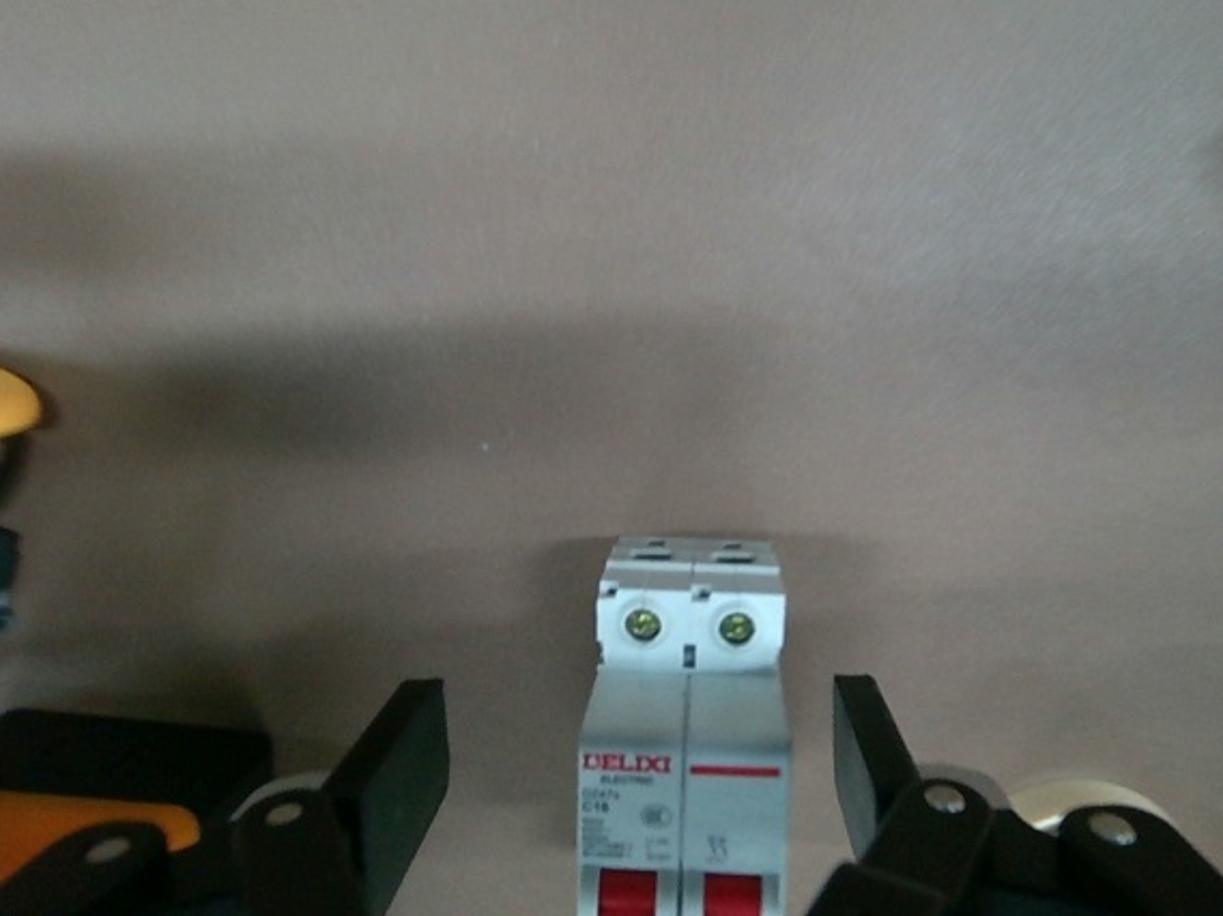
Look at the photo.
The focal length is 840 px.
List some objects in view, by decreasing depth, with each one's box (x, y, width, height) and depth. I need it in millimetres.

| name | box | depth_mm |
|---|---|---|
| yellow object | [0, 368, 41, 71] | 188 |
| white circuit breaker | [578, 538, 213, 378] | 137 |

